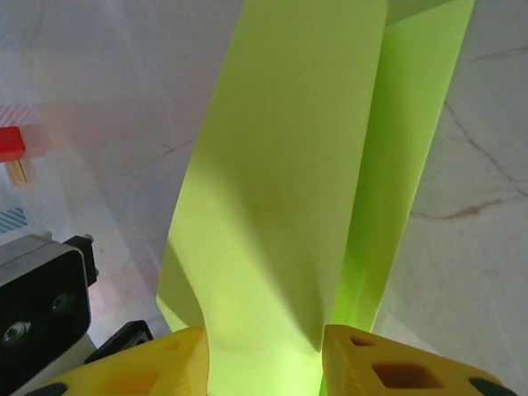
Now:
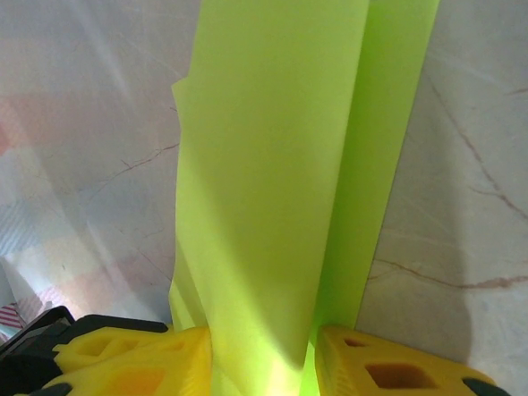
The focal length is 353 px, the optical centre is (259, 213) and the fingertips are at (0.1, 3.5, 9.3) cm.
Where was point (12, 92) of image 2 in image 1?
[60, 96]
